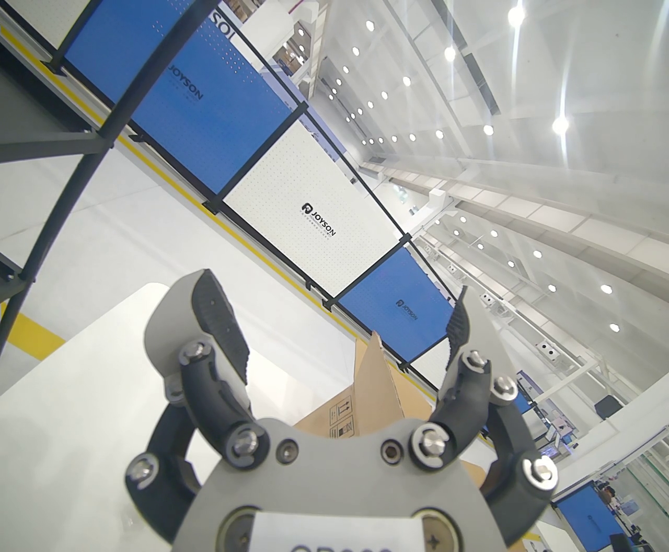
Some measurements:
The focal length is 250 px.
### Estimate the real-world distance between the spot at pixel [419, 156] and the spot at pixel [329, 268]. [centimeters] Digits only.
1043.9

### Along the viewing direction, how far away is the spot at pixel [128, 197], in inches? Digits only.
56.2

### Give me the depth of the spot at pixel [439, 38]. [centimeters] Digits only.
689.2

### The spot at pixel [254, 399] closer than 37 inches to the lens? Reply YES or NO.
YES

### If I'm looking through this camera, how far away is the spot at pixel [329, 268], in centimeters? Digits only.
257.8

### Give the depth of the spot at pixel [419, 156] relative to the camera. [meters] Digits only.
10.906

